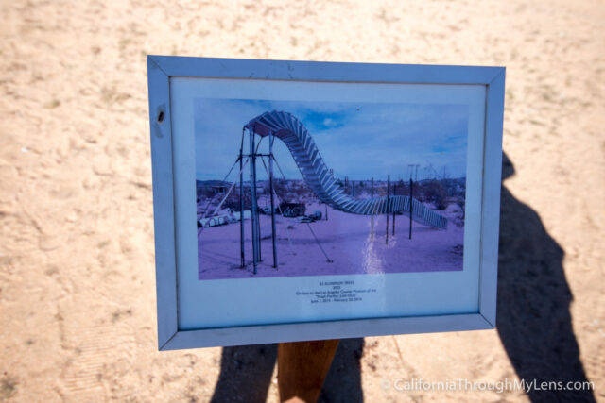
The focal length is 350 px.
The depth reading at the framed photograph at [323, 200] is 31.7 cm.
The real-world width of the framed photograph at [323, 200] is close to 31.3 cm.
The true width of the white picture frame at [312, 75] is 30.1 cm.
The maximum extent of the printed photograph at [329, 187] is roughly 24.4 cm.
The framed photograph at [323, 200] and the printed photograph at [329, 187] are 1.3 cm apart.
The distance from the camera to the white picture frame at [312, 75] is 29.5 cm.
